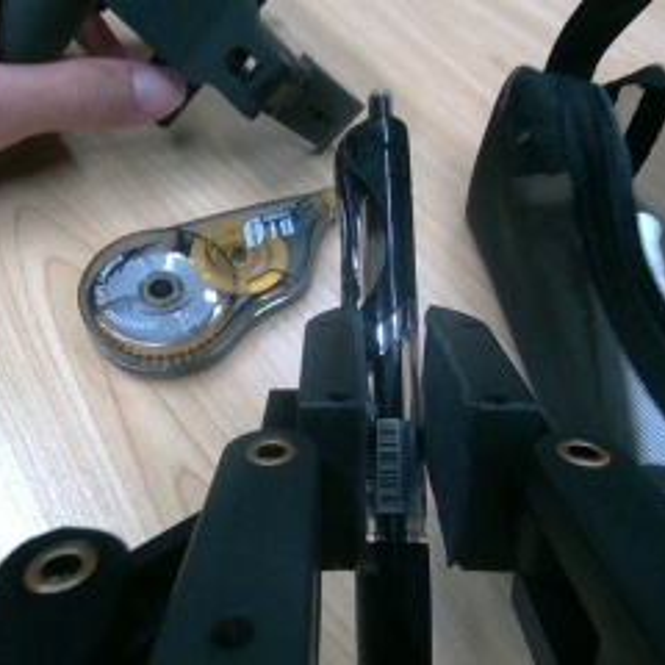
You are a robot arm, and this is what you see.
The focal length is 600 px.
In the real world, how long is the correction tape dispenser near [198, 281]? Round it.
0.07 meters.
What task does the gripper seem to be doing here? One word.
Grasping
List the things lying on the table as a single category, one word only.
Stationery
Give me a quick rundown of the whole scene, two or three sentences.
A black gripper has its jaws on either side of a black and clear pen over a light wood-grain table. A correction tape dispenser lies to the left of the pen, and a black mesh pouch is on the right. At the top left, a hand is by another dark piece of hardware.
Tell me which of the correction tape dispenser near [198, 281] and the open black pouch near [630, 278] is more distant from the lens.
The correction tape dispenser.
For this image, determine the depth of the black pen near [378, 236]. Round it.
0.12 meters.
